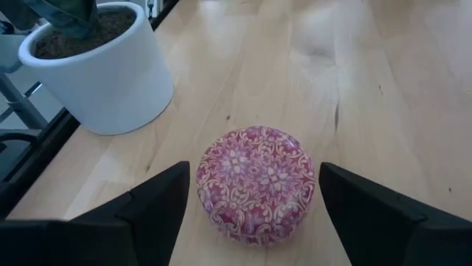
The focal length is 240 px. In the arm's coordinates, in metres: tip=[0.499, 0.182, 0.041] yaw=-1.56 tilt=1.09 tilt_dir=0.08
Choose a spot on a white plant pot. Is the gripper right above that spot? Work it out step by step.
White plant pot: pixel (104, 70)
Where the gripper would land: (258, 173)
Gap right in the picture ≈ -0.101 m
Gap up in the picture ≈ 0.084 m
Picture right, in the arm's axes = (cos(yaw), sin(yaw)) = (cos(-1.56), sin(-1.56)) = (0.011, -1.000)
Picture up, in the arm's axes = (-sin(yaw), cos(yaw)) = (1.000, 0.011)
Move = gap right · picture right + gap up · picture up = -0.101 · (0.011, -1.000) + 0.084 · (1.000, 0.011) = (0.083, 0.102) m
Goal = tip + move = (0.499, 0.182) + (0.083, 0.102) = (0.582, 0.284) m
Length of the move = √(0.083² + 0.102²) = 0.132 m
Lined up (within 0.02 m)? 0.132 ≥ 0.02, so no
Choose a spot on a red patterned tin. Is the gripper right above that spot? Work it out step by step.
Red patterned tin: pixel (256, 182)
Where the gripper would land: (258, 173)
Gap right in the picture ≈ -0.001 m
Gap up in the picture ≈ -0.004 m
Picture right, in the arm's axes = (cos(yaw), sin(yaw)) = (cos(-1.56), sin(-1.56)) = (0.011, -1.000)
Picture up, in the arm's axes = (-sin(yaw), cos(yaw)) = (1.000, 0.011)
Move = gap right · picture right + gap up · picture up = -0.001 · (0.011, -1.000) + (-0.004) · (1.000, 0.011) = (-0.004, 0.001) m
Goal = tip + move = (0.499, 0.182) + (-0.004, 0.001) = (0.495, 0.183) m
Length of the move = √((-0.004)² + 0.001²) = 0.004 m
Lined up (within 0.02 m)? 0.004 < 0.02, so yes
